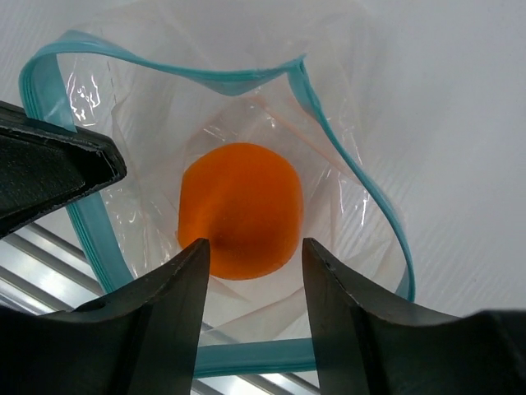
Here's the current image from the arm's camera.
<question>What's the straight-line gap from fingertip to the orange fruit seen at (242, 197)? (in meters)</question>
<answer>About 0.023 meters.</answer>
